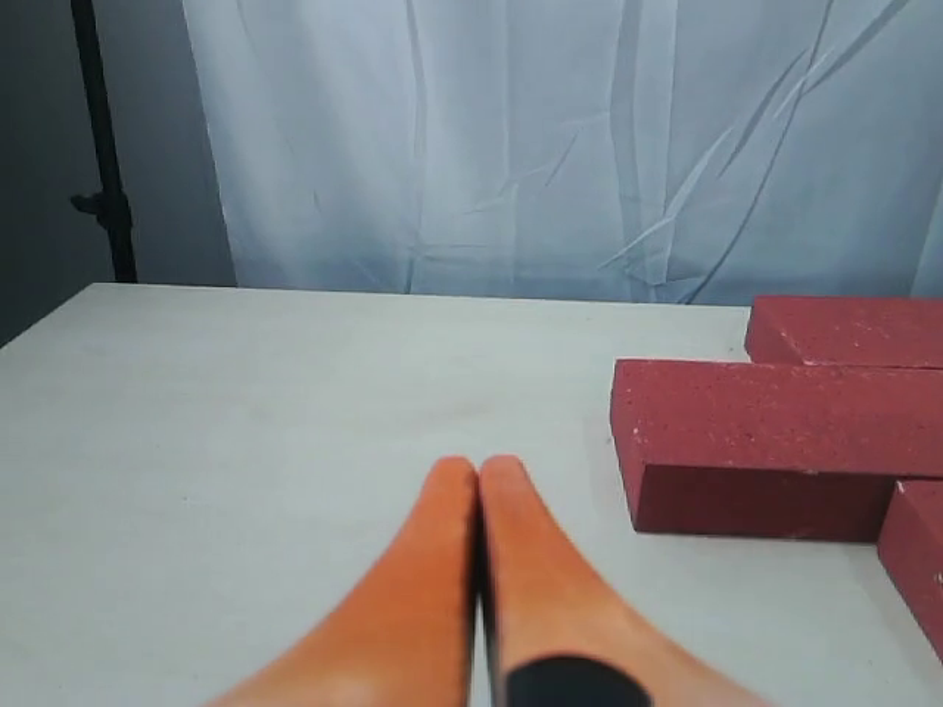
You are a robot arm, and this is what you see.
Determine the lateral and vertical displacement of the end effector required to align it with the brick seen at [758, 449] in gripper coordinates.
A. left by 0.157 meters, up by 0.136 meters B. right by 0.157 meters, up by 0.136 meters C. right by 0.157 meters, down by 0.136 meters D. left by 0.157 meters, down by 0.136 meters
C.
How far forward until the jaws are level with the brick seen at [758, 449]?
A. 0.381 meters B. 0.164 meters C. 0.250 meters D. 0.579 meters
C.
